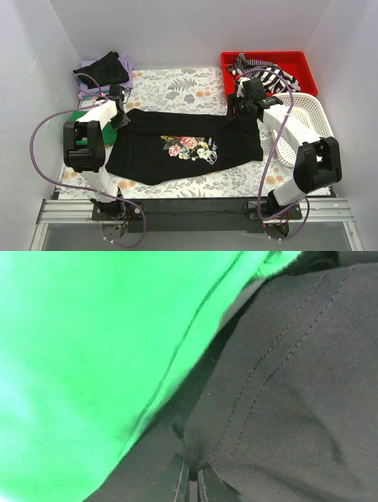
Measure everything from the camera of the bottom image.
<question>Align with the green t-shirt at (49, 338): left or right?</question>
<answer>left</answer>
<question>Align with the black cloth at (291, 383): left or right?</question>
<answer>right</answer>
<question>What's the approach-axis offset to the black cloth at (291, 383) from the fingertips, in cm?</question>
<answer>2cm</answer>
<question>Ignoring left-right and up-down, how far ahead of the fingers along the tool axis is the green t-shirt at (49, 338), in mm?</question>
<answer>25mm</answer>
